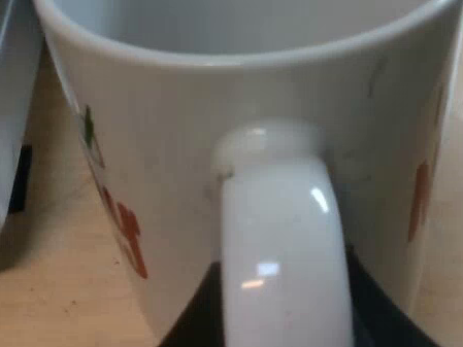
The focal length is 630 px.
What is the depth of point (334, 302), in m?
0.08
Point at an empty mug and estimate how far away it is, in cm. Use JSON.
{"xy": [250, 25], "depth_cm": 16.4}
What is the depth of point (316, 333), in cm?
7.5
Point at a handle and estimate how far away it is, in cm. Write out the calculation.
Location: (280, 251)
Endpoints: (221, 262), (345, 256)
Apparent size = sqrt((345 - 221)^2 + (262 - 256)^2) = 124 px
Real size: about 1.6 cm
Depth = focal length * real size / apparent size = 630 * 1.6 / 124 = 8.1 cm
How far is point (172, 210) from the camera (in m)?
0.11
